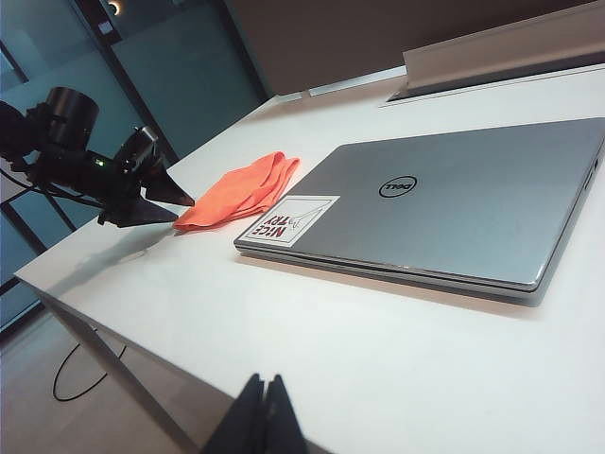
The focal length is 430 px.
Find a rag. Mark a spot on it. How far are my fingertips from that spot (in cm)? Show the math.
Where the fingertips would meet: pixel (267, 393), depth ≈ 9.6 cm
Rag: pixel (241, 191), depth ≈ 64.4 cm
Ahead = object depth − fingertip depth = 64.4 − 9.6 = 54.8 cm
Right of the fingertips ≈ -9.1 cm
Down from the fingertips ≈ -8.8 cm
Straight-line distance = √(ahead² + right² + down²) = √(54.8² + (-9.1)² + (-8.8)²) = 56.2 cm
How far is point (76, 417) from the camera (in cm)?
160.6
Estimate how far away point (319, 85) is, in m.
1.013
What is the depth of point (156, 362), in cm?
40.1
